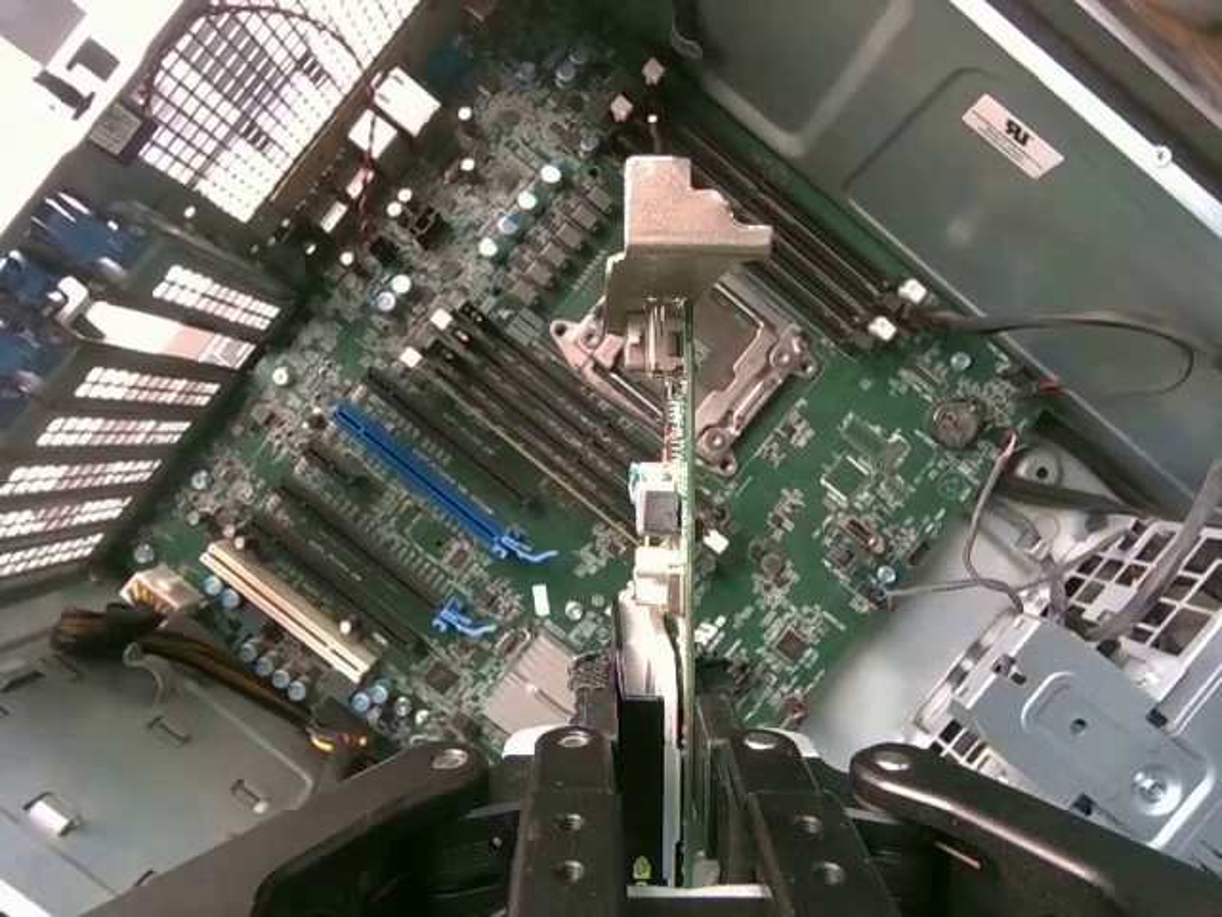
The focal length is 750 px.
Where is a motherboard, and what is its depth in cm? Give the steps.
Position in the image: (405, 524)
Edge pixels: (327, 266), (845, 652)
Apparent size = sqrt((845 - 327)^2 + (652 - 266)^2) = 646 px
Physical size: about 28.6 cm
Distance from the camera = focal length * physical size / apparent size = 750 * 28.6 / 646 = 33.2 cm
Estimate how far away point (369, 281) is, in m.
0.327
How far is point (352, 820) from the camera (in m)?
0.089
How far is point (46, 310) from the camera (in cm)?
21.7
